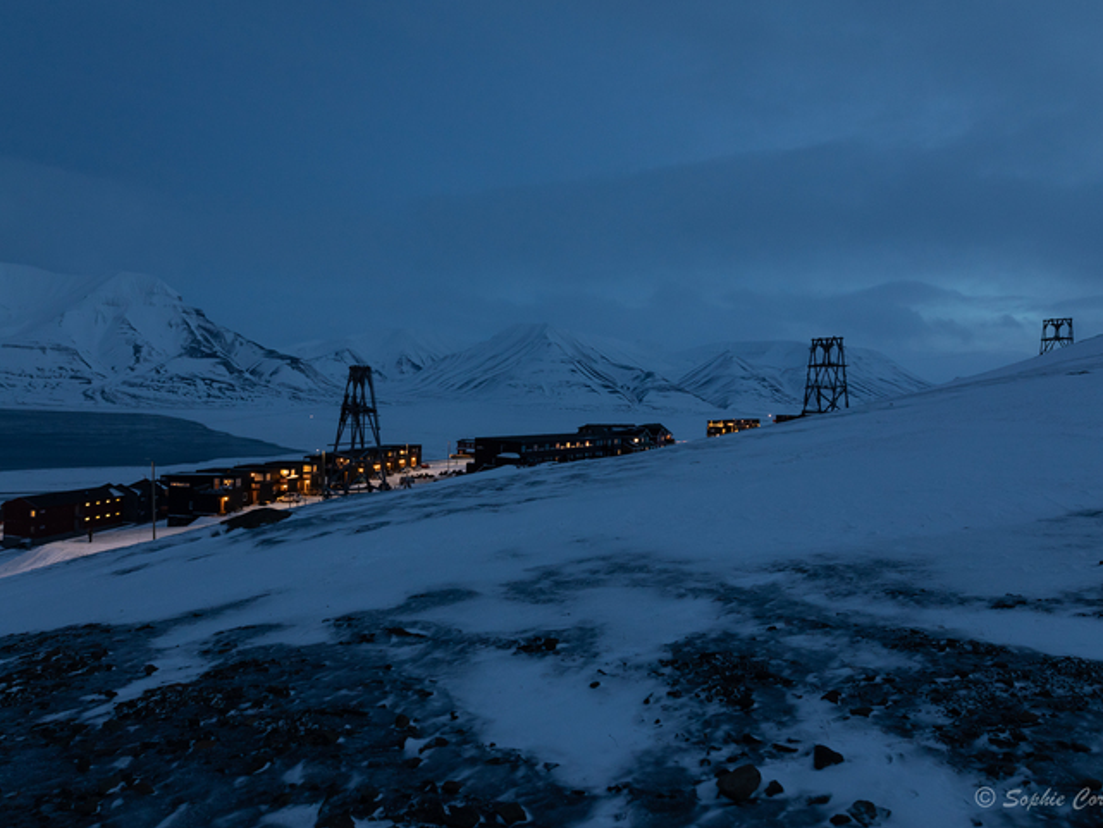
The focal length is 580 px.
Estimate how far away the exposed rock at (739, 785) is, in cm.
372.3
